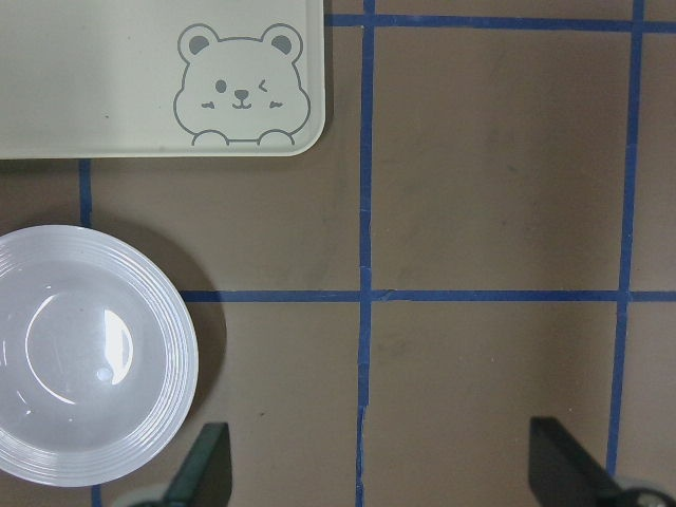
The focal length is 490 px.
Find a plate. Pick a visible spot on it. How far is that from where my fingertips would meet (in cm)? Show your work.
Where the fingertips would meet: pixel (376, 430), depth: about 16.0 cm
Plate: pixel (99, 343), depth: about 43.2 cm
Ahead = object depth - fingertip depth = 43.2 - 16.0 = 27.2 cm
Right of the fingertips: about -22.3 cm
Down from the fingertips: about 2.2 cm
Straight-line distance = sqrt(ahead^2 + right^2 + down^2) = sqrt(27.2^2 + (-22.3)^2 + 2.2^2) = 35.2 cm
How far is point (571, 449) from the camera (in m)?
0.124
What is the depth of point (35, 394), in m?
0.429
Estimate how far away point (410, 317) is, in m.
0.444
